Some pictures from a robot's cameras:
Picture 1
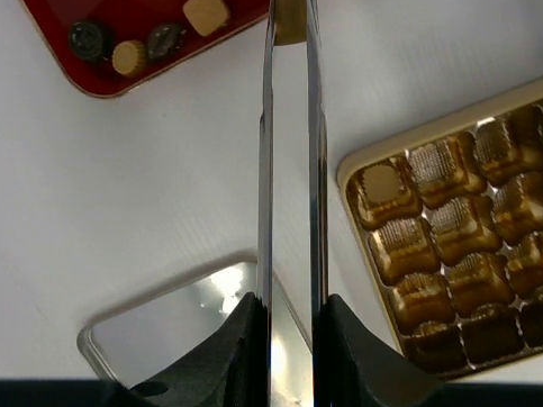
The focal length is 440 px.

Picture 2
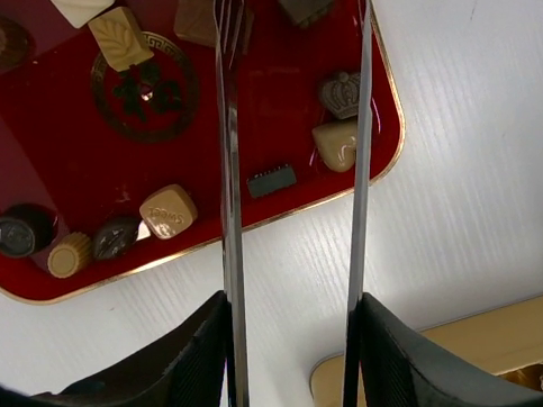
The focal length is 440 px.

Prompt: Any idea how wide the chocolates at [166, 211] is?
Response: 28 millimetres

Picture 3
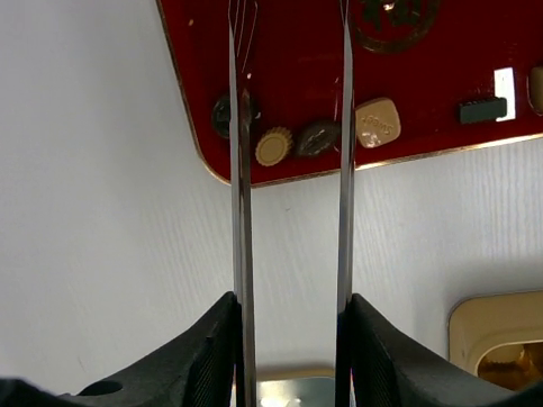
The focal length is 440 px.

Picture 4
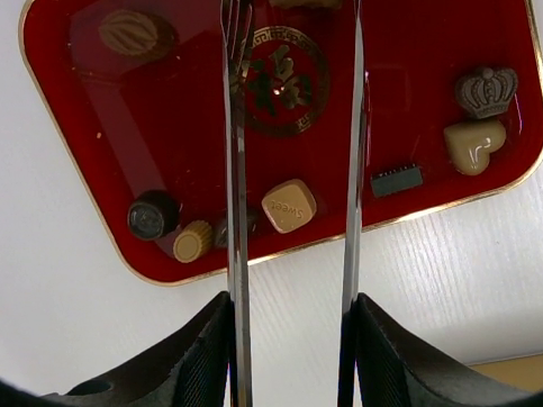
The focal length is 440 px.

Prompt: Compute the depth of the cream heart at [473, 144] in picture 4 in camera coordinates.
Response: 214 millimetres

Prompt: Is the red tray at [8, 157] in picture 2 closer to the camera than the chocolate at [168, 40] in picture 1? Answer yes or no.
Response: yes

